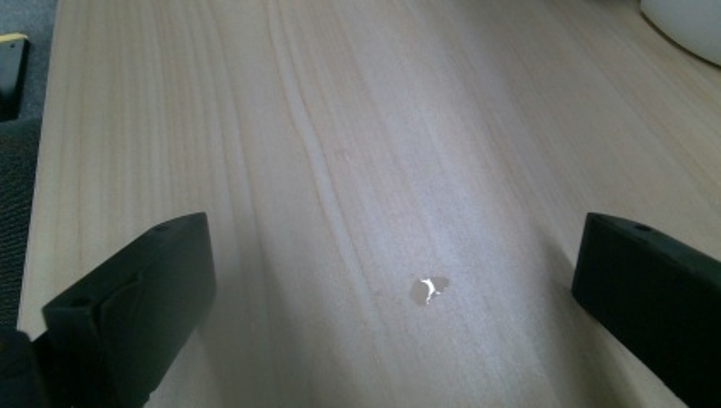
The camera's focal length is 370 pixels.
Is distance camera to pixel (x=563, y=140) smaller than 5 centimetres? No
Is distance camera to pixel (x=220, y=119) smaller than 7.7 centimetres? No
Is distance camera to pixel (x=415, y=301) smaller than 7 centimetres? No
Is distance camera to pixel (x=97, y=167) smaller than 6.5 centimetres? No
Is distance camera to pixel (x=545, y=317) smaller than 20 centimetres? Yes
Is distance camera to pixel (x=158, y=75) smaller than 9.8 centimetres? No
